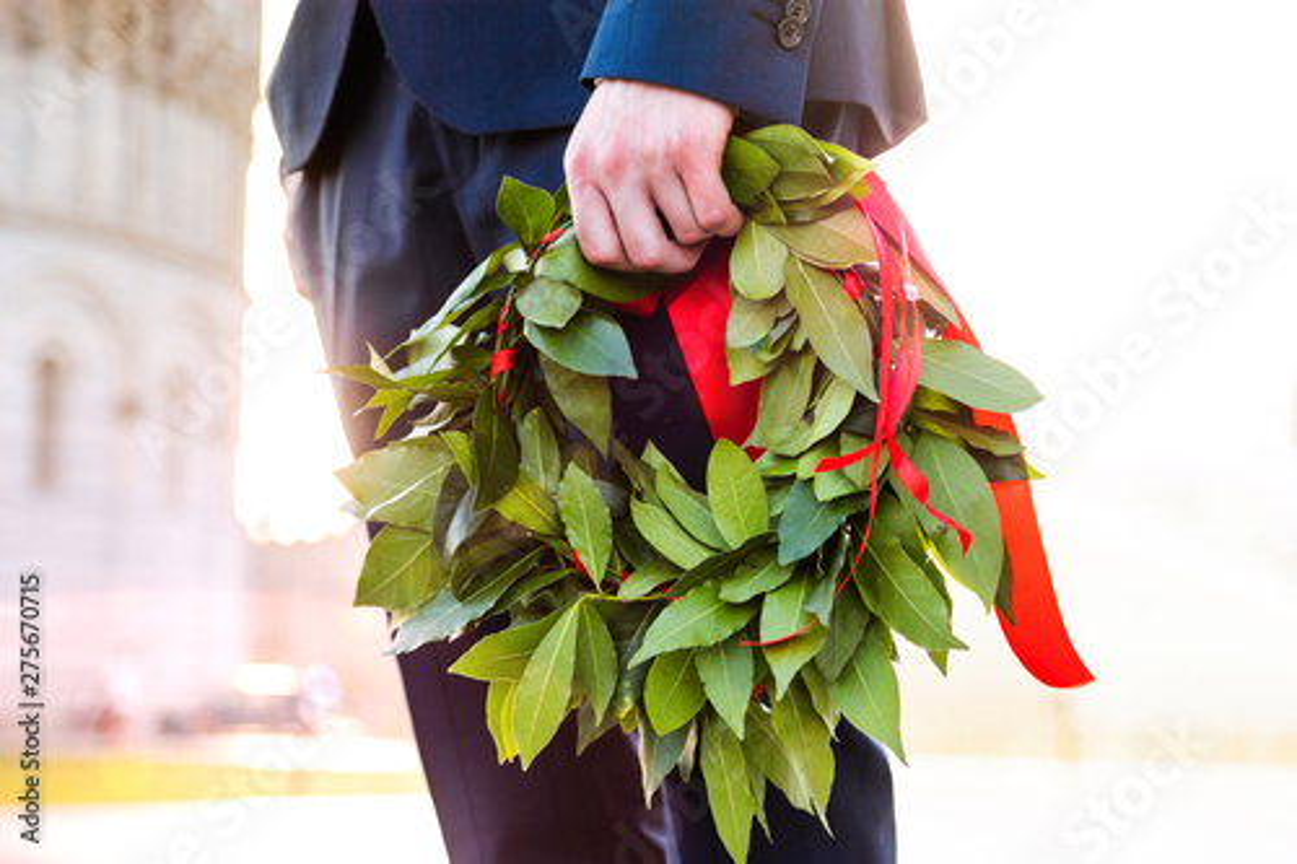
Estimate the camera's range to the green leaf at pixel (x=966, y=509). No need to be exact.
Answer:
88 cm
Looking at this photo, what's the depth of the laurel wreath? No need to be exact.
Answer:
91 cm
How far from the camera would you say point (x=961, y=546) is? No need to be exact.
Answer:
87 cm
